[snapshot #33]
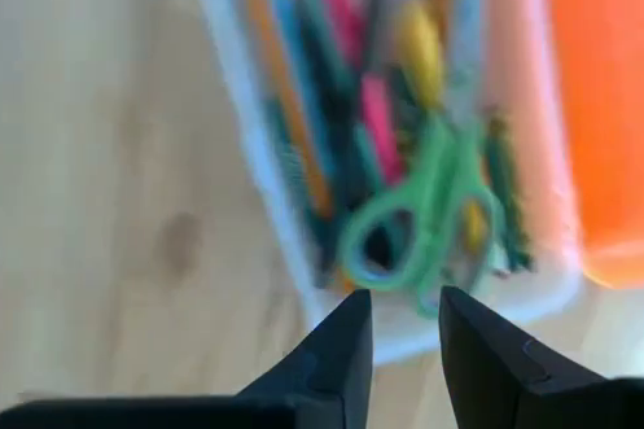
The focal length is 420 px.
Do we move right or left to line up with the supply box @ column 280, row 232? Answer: left
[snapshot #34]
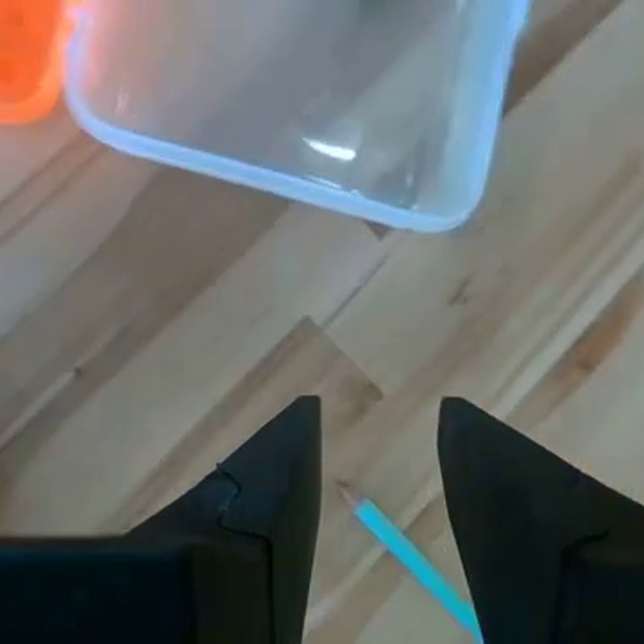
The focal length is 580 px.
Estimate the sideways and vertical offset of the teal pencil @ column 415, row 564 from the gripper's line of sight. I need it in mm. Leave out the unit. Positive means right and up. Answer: [22, -111]
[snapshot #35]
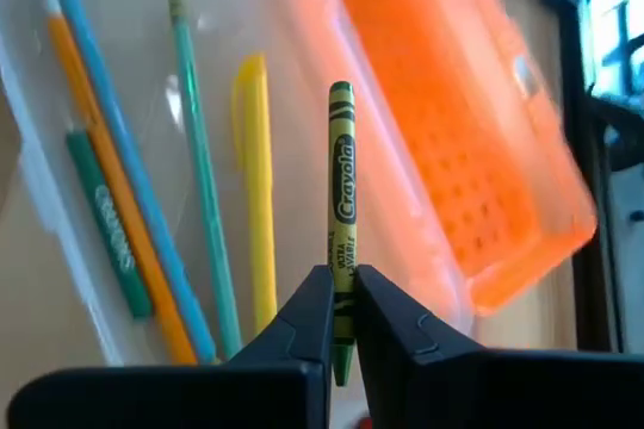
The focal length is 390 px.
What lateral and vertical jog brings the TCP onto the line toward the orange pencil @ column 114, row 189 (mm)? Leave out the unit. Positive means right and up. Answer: [-84, 13]
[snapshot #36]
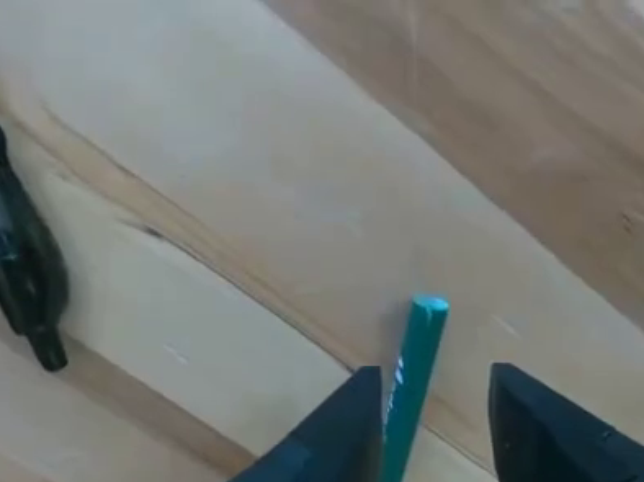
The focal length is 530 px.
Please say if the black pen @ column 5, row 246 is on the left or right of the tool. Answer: left
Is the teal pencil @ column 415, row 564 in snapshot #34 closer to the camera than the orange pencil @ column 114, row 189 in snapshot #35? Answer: no
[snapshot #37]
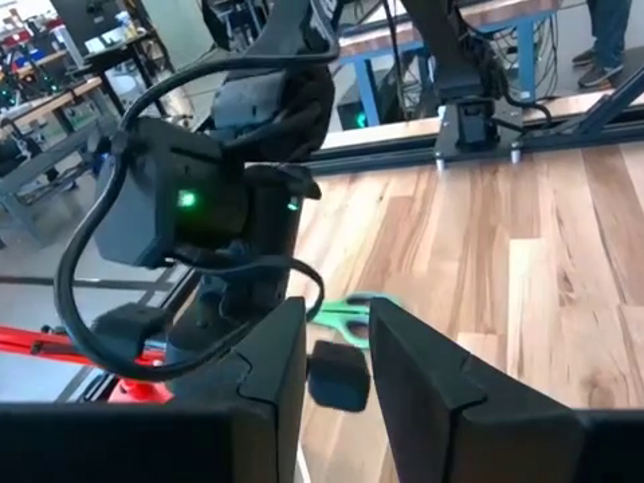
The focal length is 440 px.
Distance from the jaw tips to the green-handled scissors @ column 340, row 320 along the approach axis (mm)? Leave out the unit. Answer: 326
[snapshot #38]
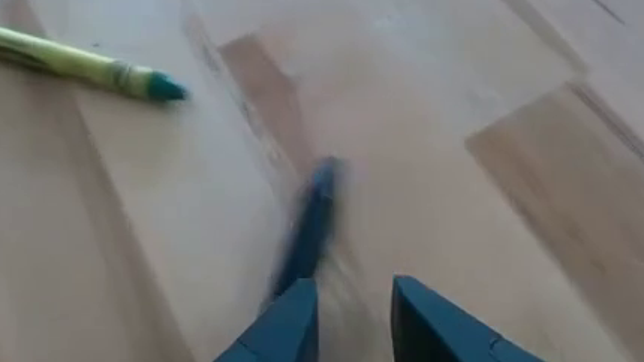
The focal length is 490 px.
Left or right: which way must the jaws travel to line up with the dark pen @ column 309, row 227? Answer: left
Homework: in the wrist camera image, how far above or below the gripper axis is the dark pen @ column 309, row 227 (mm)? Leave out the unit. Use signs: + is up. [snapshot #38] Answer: 9
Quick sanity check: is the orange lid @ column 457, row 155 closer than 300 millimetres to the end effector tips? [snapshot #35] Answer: yes
